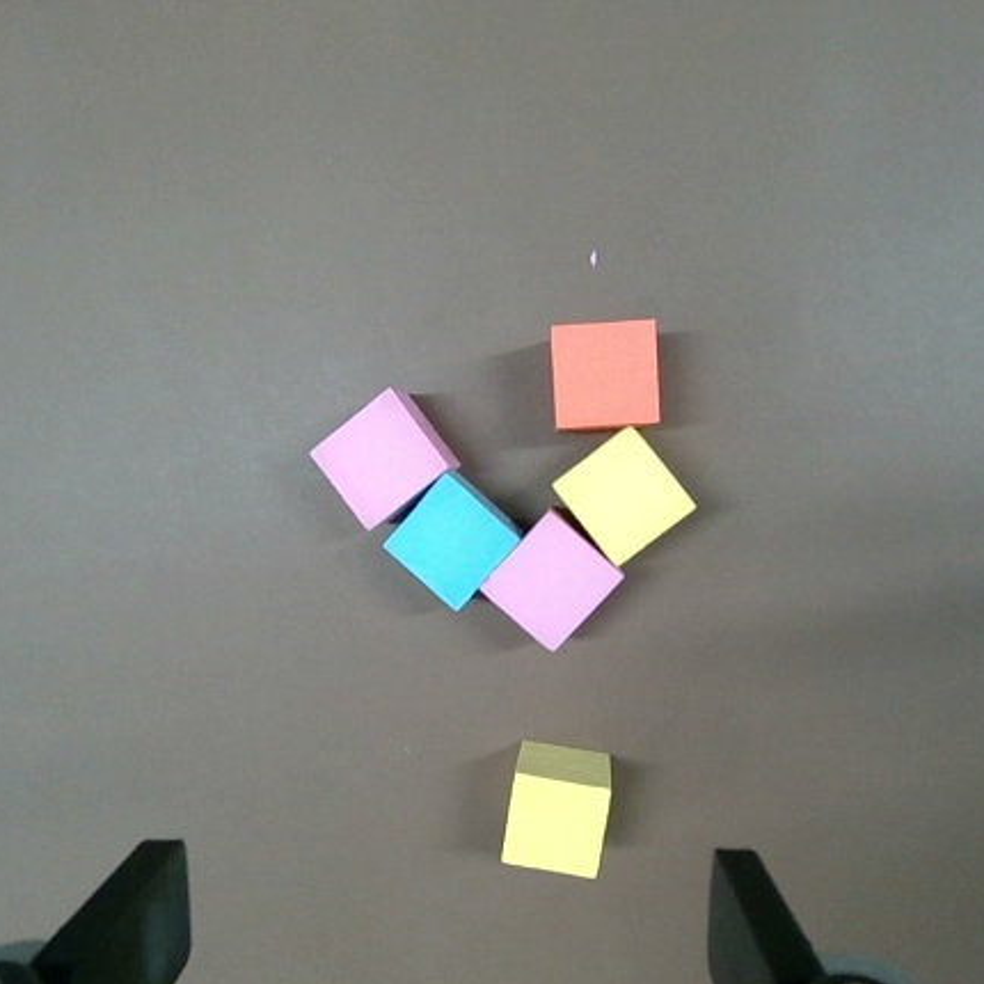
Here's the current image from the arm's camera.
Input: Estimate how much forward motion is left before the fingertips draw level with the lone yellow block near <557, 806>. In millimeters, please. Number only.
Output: 368
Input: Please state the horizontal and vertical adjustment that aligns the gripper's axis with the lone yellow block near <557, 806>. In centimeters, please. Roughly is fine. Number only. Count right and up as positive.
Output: [+4, -12]
